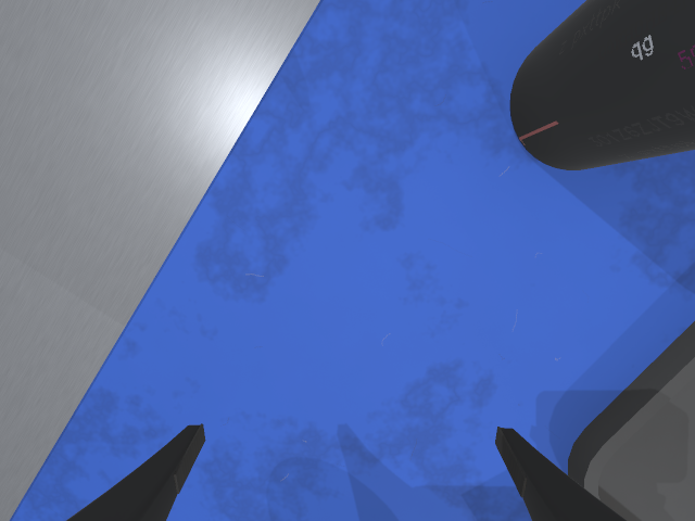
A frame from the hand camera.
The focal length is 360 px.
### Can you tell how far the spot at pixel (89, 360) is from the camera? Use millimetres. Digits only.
996

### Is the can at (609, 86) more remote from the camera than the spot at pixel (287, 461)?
No.

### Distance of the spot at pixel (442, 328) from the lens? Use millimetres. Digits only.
196

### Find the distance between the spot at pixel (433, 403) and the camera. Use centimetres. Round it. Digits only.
20

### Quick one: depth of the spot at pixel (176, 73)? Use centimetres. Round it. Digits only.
89

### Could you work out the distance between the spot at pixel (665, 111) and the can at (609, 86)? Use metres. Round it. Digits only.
0.02

